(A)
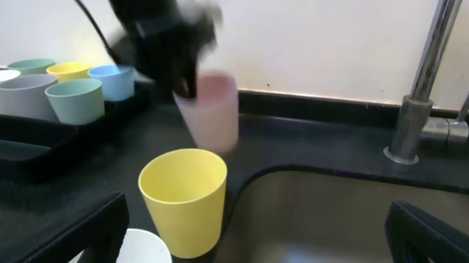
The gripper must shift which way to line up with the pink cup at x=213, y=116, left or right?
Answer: Left.
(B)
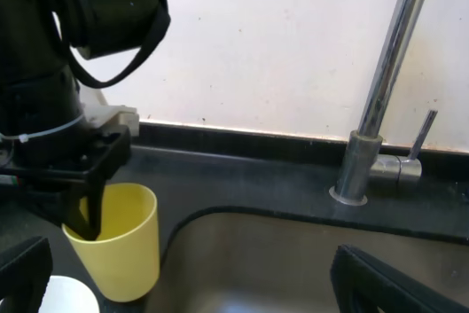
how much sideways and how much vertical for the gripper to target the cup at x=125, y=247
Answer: Left: 54 mm / down: 89 mm.
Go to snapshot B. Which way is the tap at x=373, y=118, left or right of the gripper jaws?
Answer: Right.
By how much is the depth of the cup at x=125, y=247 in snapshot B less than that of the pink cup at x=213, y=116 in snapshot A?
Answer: 108 mm.
